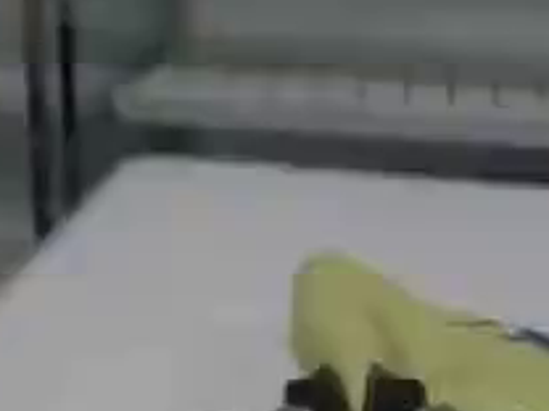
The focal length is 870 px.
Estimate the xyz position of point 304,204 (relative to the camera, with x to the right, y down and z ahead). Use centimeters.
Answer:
(2.0, -0.1, 56.1)

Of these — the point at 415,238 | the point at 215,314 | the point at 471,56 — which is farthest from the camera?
the point at 471,56

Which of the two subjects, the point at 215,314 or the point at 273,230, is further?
the point at 273,230

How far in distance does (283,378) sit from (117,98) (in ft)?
2.540

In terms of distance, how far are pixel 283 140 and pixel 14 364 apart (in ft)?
3.465

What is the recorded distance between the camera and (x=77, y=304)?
0.422 meters

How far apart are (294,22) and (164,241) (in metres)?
0.939

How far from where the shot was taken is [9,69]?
109.5 centimetres

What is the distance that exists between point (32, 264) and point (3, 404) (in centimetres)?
12.9

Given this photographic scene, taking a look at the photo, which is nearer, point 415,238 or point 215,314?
point 215,314

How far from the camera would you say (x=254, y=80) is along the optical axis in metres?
1.152

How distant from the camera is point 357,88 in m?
1.139

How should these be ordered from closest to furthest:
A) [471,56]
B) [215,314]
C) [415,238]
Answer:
1. [215,314]
2. [415,238]
3. [471,56]

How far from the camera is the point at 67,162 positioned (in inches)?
39.91

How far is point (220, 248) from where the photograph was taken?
0.494 m

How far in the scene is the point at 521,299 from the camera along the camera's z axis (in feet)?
1.453

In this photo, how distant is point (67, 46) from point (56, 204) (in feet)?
0.611

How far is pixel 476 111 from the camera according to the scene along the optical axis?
1.053 meters

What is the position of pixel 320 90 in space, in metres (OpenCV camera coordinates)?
(0.060, -0.149, 1.120)

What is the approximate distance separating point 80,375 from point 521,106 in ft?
2.760

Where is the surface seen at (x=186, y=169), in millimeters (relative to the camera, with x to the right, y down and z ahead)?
(-62, -26, 622)

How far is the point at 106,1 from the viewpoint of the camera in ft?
3.505
